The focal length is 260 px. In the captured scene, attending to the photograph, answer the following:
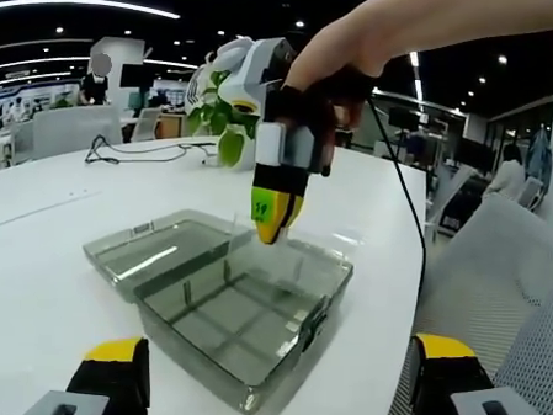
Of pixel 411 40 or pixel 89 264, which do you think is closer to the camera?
pixel 411 40

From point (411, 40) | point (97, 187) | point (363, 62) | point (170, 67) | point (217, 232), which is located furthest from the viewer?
point (170, 67)

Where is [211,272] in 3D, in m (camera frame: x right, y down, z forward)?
(-0.061, 0.060, 0.230)

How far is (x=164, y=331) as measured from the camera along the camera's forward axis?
0.140 m

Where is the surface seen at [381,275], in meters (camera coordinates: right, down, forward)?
(0.135, 0.085, 0.306)

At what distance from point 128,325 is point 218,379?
106 mm

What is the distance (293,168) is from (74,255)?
0.903 feet

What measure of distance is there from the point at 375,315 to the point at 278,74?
0.244 m

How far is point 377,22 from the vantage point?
151 millimetres

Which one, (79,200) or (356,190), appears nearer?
(79,200)

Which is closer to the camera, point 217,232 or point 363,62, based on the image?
point 363,62

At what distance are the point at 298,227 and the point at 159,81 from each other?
214.29 inches

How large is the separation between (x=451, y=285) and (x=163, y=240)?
34.1 cm

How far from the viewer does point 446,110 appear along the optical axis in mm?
4535

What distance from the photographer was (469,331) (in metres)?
0.170

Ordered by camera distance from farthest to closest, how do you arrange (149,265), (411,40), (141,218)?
1. (141,218)
2. (149,265)
3. (411,40)

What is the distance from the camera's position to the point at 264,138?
18.9cm

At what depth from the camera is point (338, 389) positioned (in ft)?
0.491

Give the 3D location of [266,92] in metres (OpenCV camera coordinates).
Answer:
(-0.008, -0.091, 0.192)

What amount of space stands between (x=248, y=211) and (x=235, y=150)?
0.889 ft

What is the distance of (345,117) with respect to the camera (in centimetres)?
22.2

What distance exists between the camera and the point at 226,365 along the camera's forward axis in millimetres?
160

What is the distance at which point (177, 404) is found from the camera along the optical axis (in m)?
0.121
